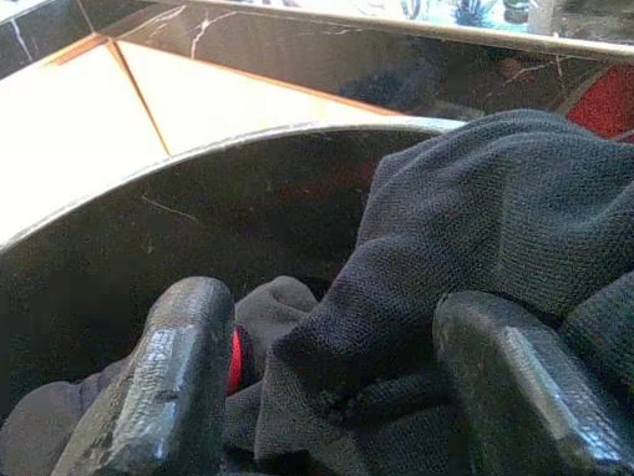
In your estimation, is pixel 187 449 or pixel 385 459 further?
pixel 385 459

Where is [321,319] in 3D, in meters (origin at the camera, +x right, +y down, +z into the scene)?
(0.001, 0.019, 0.118)

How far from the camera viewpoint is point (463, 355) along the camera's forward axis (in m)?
0.092

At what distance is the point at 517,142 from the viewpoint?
108 millimetres

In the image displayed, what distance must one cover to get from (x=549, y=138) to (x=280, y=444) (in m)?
0.091

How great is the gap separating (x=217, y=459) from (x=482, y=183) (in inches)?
2.99

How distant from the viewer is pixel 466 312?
92 millimetres

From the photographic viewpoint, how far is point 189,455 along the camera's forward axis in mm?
63

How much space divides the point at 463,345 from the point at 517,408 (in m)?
0.020

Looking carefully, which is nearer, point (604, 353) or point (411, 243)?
point (604, 353)

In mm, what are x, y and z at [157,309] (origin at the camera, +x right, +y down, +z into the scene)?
(-27, 12, 85)

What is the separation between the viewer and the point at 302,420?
0.119 meters

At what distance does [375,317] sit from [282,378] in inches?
1.15

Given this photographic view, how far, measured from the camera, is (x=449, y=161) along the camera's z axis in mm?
121

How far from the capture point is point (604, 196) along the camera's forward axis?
0.307 feet

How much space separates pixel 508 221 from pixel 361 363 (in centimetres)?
4.4

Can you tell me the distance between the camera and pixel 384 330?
0.367ft

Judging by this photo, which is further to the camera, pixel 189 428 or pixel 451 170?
pixel 451 170

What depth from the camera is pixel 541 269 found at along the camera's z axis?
0.092 meters

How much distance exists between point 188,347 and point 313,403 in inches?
2.20

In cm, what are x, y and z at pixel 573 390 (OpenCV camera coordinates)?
(3.3, 2.0, 6.6)
